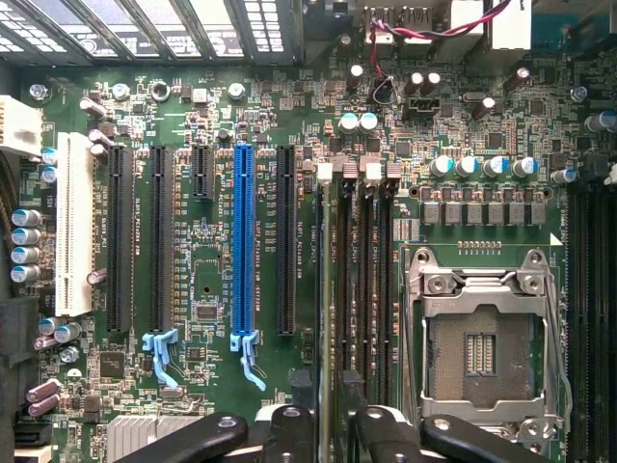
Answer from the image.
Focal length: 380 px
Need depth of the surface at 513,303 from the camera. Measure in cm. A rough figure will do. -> The surface at 513,303 has a depth from the camera of 18 cm.
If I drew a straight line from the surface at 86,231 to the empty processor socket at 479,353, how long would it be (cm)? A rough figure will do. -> Straight-line distance, the surface at 86,231 to the empty processor socket at 479,353: 20 cm.
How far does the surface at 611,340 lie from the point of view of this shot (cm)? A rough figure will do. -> Looking through the camera, the surface at 611,340 is about 18 cm away.
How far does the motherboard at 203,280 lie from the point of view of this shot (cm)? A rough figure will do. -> Relative to the camera, the motherboard at 203,280 sits at a depth of 19 cm.
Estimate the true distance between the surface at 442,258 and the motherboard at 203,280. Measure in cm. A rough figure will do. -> Straight-line distance, the surface at 442,258 to the motherboard at 203,280: 12 cm.
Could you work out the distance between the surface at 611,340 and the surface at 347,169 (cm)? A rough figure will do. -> The real-world distance between the surface at 611,340 and the surface at 347,169 is approximately 16 cm.
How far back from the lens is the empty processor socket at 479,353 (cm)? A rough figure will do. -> In camera coordinates, the empty processor socket at 479,353 has a depth of 19 cm.
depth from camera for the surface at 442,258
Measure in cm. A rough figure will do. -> The range from the camera to the surface at 442,258 is 19 cm.
